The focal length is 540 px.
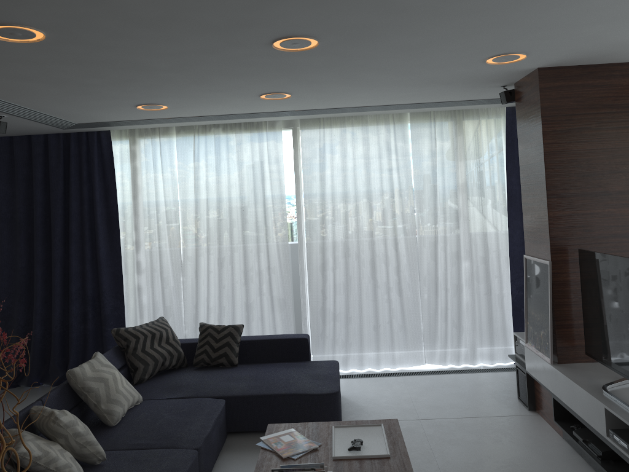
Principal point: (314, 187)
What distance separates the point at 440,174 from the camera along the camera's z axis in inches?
216

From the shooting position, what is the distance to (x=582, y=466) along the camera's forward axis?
3307mm

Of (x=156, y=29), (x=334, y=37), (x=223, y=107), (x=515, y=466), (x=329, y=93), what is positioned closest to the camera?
(x=156, y=29)

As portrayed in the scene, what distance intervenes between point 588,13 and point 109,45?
242cm

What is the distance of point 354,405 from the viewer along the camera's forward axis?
4514 mm

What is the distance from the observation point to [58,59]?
9.77 ft

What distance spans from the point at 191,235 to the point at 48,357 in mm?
1924

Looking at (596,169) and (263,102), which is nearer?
(596,169)

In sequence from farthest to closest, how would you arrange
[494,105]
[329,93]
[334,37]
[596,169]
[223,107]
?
1. [494,105]
2. [223,107]
3. [329,93]
4. [596,169]
5. [334,37]

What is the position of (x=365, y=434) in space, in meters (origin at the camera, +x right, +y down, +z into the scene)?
(0.29, 1.42, 3.13)

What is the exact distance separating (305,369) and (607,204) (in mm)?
2639

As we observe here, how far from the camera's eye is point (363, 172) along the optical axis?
5.50 m

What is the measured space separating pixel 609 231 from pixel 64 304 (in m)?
5.02

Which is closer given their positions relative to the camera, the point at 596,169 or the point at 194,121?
the point at 596,169

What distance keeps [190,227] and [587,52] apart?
12.9 feet

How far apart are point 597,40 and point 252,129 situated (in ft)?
10.9

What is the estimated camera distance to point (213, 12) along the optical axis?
7.88 ft

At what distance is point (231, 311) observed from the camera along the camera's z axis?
5525 millimetres

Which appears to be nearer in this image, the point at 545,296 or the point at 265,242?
the point at 545,296

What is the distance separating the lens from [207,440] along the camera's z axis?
3.38 metres

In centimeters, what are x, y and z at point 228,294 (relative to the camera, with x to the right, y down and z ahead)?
(-88, 109, 556)

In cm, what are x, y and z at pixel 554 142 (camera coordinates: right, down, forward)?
(167, -31, 376)

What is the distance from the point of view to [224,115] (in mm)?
5006
